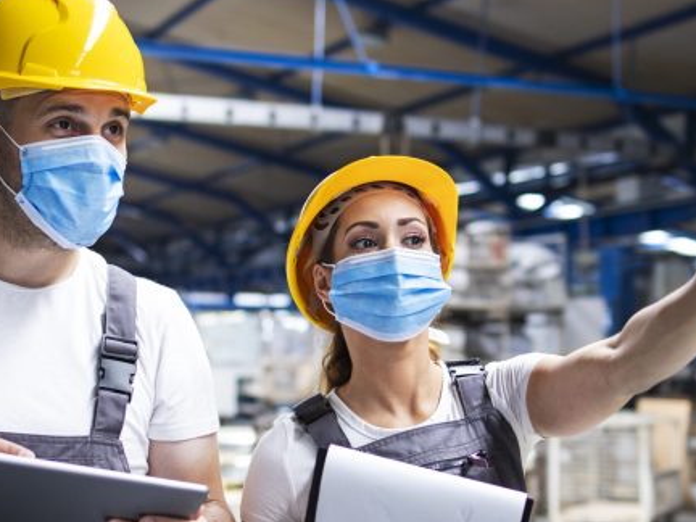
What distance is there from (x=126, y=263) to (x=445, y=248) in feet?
78.5

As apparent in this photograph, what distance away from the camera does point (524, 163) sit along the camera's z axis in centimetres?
1689

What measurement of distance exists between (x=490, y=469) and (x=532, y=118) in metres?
13.4

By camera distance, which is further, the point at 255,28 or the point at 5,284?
the point at 255,28

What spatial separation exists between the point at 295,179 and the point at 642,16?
9.35 meters

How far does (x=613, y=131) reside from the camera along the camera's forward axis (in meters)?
15.2

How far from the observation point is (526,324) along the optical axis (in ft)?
38.9

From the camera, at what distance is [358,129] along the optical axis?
37.2ft

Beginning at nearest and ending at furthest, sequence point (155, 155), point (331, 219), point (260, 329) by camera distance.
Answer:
point (331, 219), point (260, 329), point (155, 155)

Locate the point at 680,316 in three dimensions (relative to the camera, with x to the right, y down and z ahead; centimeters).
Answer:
(57, 10, 193)

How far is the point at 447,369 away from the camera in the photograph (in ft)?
7.26

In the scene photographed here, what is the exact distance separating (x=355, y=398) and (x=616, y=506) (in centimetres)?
822

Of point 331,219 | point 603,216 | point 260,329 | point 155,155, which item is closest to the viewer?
point 331,219

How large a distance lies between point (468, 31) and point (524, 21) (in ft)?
2.29

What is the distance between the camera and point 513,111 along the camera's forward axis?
14781 millimetres

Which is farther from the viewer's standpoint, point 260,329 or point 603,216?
point 603,216

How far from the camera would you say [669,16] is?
37.0ft

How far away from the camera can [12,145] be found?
195 cm

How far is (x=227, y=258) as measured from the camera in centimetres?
2531

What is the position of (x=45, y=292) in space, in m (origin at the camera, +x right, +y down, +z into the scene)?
(-0.52, 0.05, 1.91)

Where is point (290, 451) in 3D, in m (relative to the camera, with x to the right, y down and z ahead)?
(-0.10, 0.35, 2.04)

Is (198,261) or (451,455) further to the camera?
(198,261)

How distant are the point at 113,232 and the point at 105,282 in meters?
26.6
